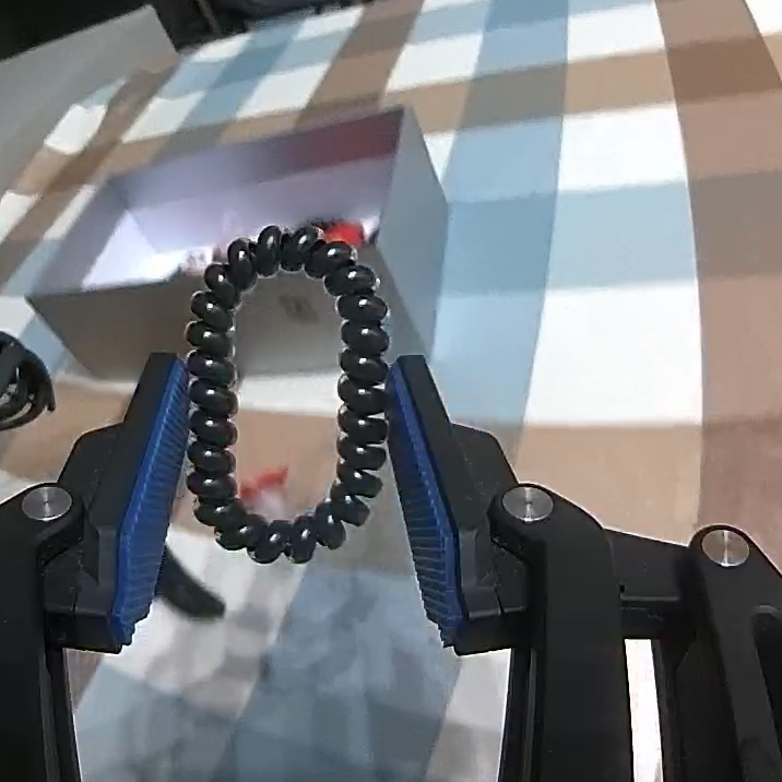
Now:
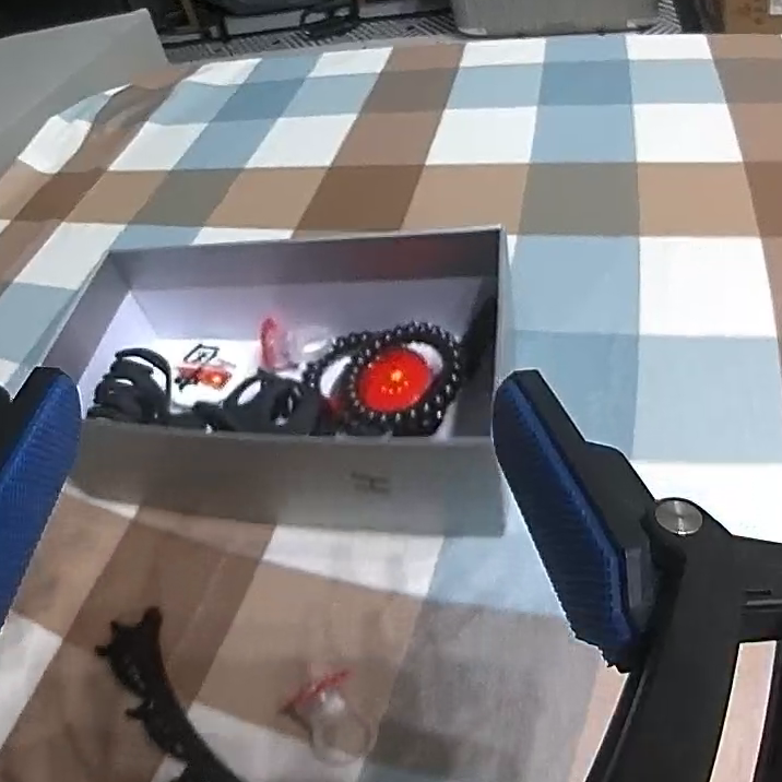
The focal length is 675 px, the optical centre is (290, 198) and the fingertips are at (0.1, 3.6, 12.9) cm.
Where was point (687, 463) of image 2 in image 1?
[598, 288]
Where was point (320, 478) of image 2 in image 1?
[257, 315]
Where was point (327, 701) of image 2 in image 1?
[268, 498]
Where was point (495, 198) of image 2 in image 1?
[441, 108]
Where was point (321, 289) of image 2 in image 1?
[276, 184]
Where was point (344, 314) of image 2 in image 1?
[294, 201]
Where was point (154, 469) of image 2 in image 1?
[135, 333]
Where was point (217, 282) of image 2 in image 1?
[195, 191]
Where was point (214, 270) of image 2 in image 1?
[194, 181]
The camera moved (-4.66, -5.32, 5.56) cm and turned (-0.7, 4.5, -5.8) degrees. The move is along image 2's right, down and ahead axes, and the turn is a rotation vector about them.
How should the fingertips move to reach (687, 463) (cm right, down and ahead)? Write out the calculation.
In image 1: (598, 288)
Lens distortion: too large to triangulate
Estimated depth ≈ 20.4 cm
Right of the camera ≈ 14.7 cm
Down from the camera ≈ 9.8 cm
Offset = (right, down, depth) - fingertips = (14.7, 9.8, 20.4) - (0.1, 3.6, 12.9) = (14.6, 6.2, 7.5) cm
Is that point where the fingertips would close? no
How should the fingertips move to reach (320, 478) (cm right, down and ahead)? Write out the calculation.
In image 1: (257, 315)
Lens distortion: too large to triangulate
Estimated depth ≈ 20.6 cm
Right of the camera ≈ 1.0 cm
Down from the camera ≈ 9.1 cm
Offset = (right, down, depth) - fingertips = (1.0, 9.1, 20.6) - (0.1, 3.6, 12.9) = (0.9, 5.5, 7.7) cm
Is that point where the fingertips would close? no
